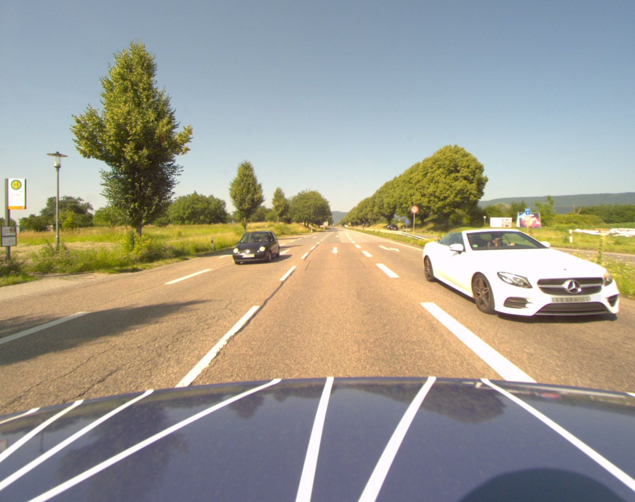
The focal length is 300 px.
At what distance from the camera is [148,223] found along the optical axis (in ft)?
54.3

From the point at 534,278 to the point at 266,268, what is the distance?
9752 mm

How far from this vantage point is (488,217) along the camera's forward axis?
62.5m

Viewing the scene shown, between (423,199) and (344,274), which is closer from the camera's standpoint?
(344,274)

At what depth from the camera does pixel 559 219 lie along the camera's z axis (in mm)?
63344

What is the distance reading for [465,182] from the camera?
162 feet

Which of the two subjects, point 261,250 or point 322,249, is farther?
point 322,249

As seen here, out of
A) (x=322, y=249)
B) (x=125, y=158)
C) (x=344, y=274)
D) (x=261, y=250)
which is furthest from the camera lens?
(x=322, y=249)

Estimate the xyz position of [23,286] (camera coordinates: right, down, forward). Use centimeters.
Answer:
(-926, 108, 1011)

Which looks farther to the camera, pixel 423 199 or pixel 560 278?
pixel 423 199

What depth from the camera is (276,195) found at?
55.3 meters

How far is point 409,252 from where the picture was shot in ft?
54.3

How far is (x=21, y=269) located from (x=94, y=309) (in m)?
6.40

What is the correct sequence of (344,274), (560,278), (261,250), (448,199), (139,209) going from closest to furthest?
(560,278) < (344,274) < (261,250) < (139,209) < (448,199)

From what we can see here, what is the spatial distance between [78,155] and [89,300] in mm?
9442

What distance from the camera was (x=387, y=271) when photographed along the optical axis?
34.3ft

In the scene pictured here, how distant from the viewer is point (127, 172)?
15.4 metres

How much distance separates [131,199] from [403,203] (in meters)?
68.7

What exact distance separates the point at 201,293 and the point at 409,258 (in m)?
9.21

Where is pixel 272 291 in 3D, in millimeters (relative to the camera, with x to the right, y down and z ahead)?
(-1140, 1046, 7986)

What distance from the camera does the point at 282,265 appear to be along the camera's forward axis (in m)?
13.3

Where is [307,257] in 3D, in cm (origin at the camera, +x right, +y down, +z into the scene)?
(-46, 33, 1611)

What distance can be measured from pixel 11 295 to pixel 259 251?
7.46 metres
